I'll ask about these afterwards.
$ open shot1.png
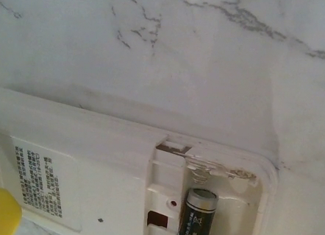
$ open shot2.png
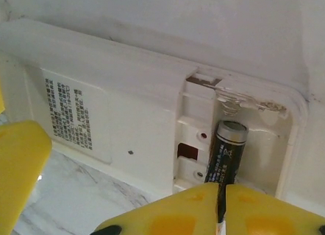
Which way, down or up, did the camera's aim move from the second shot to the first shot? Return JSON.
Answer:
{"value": "up"}
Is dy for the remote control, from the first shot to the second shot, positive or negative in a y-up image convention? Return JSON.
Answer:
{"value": "positive"}
